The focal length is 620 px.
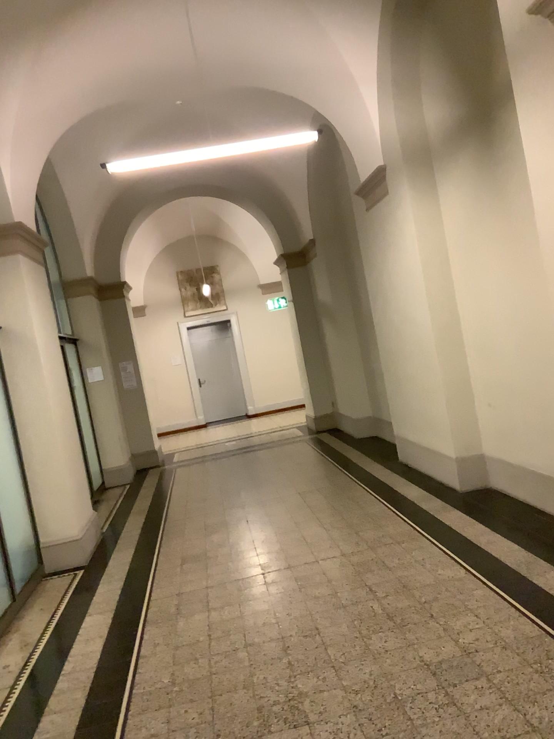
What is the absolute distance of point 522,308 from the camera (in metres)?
4.34

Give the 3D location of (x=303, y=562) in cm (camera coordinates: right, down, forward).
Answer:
(19, 142, 434)

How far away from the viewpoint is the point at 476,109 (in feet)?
14.2

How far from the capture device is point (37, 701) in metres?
3.13

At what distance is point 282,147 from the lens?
171 inches

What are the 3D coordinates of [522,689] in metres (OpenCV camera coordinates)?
(1.01, 1.35, 2.53)

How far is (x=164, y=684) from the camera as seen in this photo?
10.0 feet

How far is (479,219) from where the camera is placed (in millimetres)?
4602

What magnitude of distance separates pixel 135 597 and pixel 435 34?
459 centimetres

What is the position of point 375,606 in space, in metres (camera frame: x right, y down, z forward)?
(0.56, 1.38, 3.48)

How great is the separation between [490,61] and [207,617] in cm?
395

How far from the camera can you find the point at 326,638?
10.6 feet

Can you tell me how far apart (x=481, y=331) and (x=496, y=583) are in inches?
80.5

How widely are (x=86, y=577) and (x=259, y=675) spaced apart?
2399mm

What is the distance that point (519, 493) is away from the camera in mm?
4820

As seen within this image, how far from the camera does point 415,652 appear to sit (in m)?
2.93
